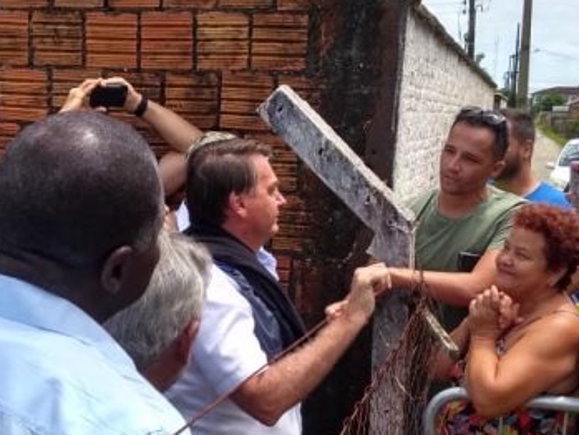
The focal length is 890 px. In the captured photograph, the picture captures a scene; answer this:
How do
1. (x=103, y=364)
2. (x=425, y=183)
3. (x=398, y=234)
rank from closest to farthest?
(x=103, y=364) < (x=398, y=234) < (x=425, y=183)

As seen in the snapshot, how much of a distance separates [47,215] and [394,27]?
2456 mm

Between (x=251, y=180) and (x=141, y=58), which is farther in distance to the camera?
(x=141, y=58)

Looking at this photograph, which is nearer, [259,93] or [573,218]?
[573,218]

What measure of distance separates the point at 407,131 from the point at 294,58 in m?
0.91

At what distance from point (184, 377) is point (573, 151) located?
1793 centimetres

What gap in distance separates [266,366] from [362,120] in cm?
161

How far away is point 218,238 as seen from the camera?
2481 mm

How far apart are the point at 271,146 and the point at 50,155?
92.2 inches

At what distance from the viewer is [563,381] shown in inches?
108

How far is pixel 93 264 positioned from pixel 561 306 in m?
1.87

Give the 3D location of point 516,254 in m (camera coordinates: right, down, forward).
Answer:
(0.70, 0.12, 2.77)

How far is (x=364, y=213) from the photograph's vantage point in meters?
2.48

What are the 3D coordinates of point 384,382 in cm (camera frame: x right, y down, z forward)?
(27, 48, 254)

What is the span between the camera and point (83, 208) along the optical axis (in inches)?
49.5

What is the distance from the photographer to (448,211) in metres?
3.43

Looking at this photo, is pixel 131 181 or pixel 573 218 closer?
pixel 131 181

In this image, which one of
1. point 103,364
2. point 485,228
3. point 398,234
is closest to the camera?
point 103,364

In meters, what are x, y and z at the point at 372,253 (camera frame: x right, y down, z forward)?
(0.24, 0.10, 2.55)

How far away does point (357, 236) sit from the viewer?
11.7 ft

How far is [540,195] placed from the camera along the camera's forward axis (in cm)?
397

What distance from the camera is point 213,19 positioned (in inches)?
141

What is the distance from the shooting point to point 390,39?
349cm
